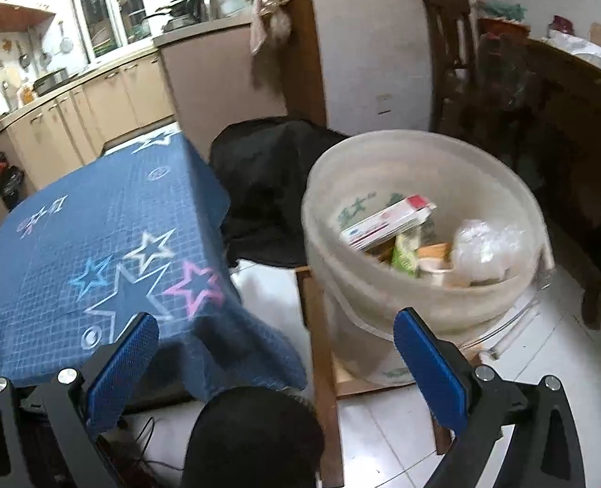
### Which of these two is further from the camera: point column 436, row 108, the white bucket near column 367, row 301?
Point column 436, row 108.

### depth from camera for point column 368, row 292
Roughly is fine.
~191 millimetres.

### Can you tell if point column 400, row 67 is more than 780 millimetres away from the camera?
Yes.

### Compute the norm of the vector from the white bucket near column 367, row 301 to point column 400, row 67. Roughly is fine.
~1285 millimetres.

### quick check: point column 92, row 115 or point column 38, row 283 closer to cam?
Point column 38, row 283.

